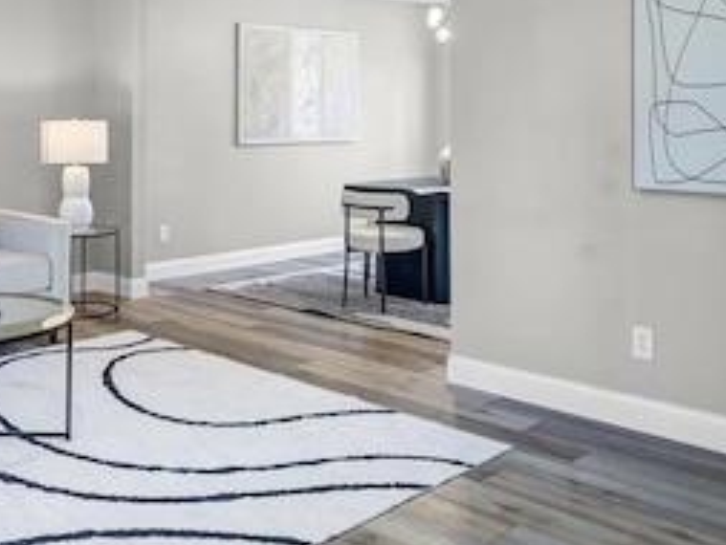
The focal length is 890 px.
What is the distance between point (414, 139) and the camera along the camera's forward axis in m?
9.34

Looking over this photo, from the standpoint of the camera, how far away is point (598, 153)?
3.90 metres

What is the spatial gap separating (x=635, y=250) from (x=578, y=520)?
1269 mm

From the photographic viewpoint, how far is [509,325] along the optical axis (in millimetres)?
4267

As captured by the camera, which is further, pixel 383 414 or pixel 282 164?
pixel 282 164

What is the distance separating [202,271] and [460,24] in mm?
3671

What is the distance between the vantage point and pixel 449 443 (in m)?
3.67

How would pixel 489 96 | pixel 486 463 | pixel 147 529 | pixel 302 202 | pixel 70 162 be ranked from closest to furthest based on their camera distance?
pixel 147 529, pixel 486 463, pixel 489 96, pixel 70 162, pixel 302 202

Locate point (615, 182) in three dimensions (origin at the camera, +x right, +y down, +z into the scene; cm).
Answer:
(102, -39, 387)

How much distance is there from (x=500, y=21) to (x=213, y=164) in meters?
3.66

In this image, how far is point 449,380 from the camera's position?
14.7 feet

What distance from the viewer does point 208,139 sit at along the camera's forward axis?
715 cm

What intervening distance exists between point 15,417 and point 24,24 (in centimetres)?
318

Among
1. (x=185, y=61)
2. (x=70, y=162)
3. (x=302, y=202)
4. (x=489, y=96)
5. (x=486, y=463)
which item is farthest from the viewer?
(x=302, y=202)

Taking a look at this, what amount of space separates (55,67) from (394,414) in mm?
3655

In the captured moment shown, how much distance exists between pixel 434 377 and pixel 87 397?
168cm

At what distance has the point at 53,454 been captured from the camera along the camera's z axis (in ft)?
10.8

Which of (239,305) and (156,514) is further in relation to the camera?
(239,305)

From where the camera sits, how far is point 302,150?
8.07 metres

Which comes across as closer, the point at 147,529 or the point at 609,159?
the point at 147,529

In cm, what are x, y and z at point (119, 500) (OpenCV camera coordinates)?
(-81, 74, 295)

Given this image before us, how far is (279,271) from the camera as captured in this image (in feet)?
24.3

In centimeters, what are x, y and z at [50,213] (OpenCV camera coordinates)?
(-224, -42, 611)
